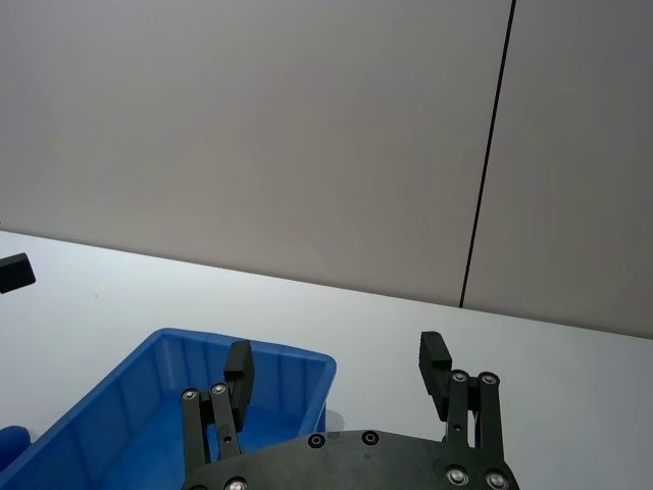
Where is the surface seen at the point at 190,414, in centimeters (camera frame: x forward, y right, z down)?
(13.2, -4.4, 5.6)

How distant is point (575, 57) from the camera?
42.2 centimetres

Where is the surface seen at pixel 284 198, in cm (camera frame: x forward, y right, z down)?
(58.8, -6.0, -6.8)

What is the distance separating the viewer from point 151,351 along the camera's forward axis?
0.367 m

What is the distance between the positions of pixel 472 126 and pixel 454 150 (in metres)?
0.035

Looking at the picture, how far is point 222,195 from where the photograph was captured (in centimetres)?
61.5

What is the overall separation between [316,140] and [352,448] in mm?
483

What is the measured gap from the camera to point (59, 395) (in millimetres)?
403

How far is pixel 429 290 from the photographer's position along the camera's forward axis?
1.887ft

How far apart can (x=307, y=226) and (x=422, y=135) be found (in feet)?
0.676

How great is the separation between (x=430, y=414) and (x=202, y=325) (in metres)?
0.294

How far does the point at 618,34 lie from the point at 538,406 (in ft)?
1.263

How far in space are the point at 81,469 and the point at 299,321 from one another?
0.929 feet

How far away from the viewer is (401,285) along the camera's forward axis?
1.917 feet

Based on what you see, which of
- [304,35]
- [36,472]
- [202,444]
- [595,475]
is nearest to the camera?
[202,444]

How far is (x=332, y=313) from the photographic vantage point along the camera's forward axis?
0.542 meters

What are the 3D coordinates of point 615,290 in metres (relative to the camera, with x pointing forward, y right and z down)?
(0.495, 0.361, 0.056)

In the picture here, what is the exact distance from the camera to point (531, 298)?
0.534 m

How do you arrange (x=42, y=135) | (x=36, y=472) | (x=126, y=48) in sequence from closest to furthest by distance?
(x=36, y=472)
(x=126, y=48)
(x=42, y=135)

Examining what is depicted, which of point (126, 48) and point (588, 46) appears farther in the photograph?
point (126, 48)

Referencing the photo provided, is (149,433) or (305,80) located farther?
(305,80)

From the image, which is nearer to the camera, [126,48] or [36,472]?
[36,472]

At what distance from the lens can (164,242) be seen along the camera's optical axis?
0.683 m
